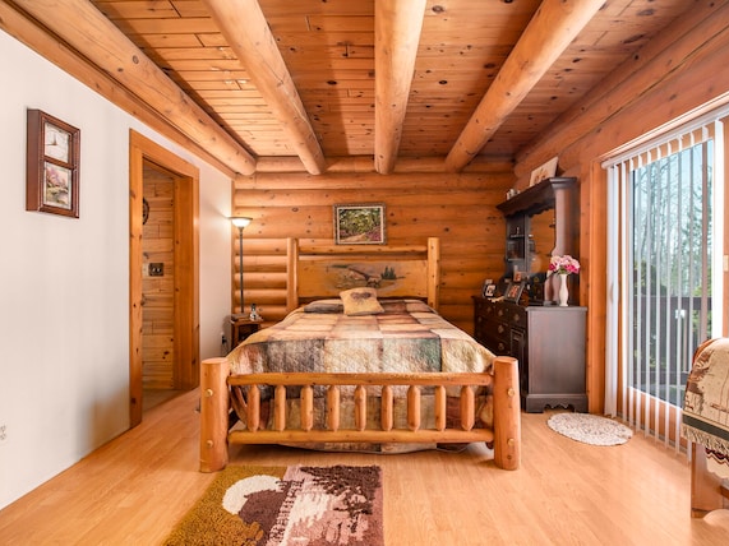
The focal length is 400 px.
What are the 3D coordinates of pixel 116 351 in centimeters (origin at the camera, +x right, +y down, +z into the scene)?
(-167, 53, 273)

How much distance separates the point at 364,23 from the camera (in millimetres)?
2168

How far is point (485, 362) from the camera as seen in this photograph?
2368 millimetres

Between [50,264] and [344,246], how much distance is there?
2.93 m

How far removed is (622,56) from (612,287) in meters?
1.56

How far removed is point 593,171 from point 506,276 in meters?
1.67

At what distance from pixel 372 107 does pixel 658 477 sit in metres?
3.12

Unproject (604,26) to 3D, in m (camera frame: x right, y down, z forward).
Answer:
(1.31, -1.35, 2.21)

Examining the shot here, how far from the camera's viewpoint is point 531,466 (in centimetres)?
226

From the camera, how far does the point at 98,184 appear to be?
101 inches

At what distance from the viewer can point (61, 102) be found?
88.9 inches

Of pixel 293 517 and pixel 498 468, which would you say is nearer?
pixel 293 517

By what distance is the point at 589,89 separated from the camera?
3036 mm

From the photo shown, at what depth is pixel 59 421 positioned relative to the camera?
87.9 inches

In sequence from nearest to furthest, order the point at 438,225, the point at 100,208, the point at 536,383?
the point at 100,208 < the point at 536,383 < the point at 438,225

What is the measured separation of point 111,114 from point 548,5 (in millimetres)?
2647

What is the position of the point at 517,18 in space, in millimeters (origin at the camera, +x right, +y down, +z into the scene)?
(806, -1340, 2125)

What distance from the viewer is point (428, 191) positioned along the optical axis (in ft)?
15.7

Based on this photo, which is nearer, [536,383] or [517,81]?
[517,81]

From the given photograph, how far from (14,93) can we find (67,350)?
4.45 feet

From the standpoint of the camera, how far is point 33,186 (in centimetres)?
204

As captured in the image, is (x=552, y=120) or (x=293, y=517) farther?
(x=552, y=120)

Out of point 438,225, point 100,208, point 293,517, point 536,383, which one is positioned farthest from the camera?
point 438,225
